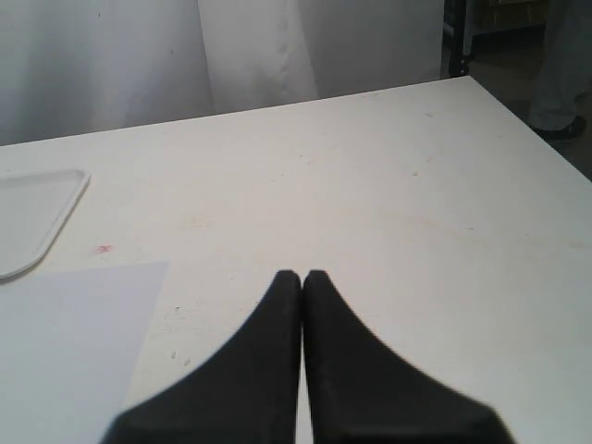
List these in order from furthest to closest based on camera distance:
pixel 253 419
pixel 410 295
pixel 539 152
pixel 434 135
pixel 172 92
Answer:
pixel 172 92 > pixel 434 135 > pixel 539 152 > pixel 410 295 > pixel 253 419

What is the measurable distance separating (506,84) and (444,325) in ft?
7.623

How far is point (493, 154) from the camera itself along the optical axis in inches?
19.39

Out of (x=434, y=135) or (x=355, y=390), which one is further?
(x=434, y=135)

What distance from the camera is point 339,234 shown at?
0.413m

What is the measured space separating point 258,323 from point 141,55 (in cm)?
73.1

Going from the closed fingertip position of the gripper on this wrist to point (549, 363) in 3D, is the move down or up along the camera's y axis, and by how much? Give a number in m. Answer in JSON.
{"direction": "down", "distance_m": 0.066}

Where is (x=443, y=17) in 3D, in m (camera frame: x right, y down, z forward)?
(0.251, -0.314, 0.778)

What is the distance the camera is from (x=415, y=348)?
0.306m

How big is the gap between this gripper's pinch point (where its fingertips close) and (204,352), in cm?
22.5

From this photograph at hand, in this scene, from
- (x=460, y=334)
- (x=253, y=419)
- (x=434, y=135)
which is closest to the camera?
(x=253, y=419)

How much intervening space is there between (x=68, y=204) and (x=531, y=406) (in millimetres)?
462

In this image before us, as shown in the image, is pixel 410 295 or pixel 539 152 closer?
pixel 410 295

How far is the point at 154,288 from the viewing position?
38.3 cm

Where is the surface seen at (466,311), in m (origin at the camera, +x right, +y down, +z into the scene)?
(0.122, 0.077, 0.326)

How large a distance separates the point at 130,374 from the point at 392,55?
2.195ft

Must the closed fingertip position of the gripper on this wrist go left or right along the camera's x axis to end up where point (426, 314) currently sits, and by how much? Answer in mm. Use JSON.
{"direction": "right", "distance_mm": 93}

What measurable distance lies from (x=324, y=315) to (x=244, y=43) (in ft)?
2.240

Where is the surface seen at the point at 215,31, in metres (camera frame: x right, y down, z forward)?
(-0.124, -0.263, 0.707)

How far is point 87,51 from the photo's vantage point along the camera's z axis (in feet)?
2.361

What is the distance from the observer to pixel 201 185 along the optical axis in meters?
0.512

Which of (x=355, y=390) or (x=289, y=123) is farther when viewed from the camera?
(x=289, y=123)

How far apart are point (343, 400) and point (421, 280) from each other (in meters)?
0.312

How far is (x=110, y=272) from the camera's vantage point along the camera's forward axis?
1.334 ft

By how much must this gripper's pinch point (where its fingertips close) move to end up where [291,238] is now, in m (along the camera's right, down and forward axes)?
(-0.005, -0.001, 0.296)

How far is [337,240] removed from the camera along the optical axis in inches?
16.03

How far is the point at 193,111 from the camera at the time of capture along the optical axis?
0.777m
